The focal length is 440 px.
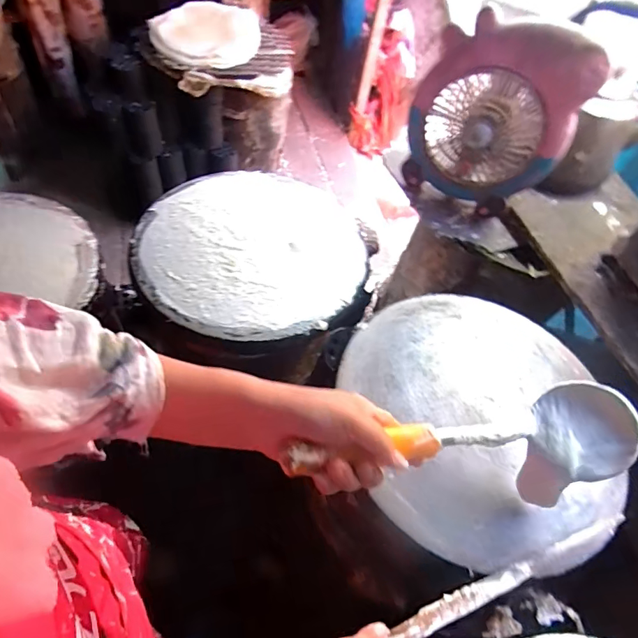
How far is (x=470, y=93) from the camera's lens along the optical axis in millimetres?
822

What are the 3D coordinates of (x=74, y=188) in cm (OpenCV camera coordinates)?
(-105.1, -55.9, 182.7)

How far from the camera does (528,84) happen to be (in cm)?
67.3

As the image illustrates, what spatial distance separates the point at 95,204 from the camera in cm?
185.3

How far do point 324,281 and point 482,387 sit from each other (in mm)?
273

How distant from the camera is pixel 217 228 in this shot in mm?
720

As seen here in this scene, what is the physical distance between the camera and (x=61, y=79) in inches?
76.07

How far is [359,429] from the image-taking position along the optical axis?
0.329 metres

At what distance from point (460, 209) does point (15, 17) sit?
6.419ft

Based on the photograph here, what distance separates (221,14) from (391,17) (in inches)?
45.52

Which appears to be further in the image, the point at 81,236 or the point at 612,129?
the point at 612,129

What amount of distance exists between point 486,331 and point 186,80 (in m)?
1.268

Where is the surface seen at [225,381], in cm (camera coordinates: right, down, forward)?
(-7.3, 4.8, 33.5)

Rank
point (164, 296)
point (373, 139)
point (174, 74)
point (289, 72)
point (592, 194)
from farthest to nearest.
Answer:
point (373, 139) → point (289, 72) → point (174, 74) → point (592, 194) → point (164, 296)

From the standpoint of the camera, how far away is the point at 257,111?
1.634 meters

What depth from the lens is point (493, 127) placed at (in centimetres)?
74.5

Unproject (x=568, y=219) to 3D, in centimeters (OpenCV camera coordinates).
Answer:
(46.3, -18.6, 86.4)

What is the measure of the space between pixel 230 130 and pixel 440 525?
1549mm

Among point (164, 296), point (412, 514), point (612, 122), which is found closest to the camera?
point (412, 514)

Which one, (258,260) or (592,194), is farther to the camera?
(592,194)

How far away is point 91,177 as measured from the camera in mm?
1780

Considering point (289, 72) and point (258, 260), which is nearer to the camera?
point (258, 260)

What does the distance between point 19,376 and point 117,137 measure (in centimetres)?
160.4
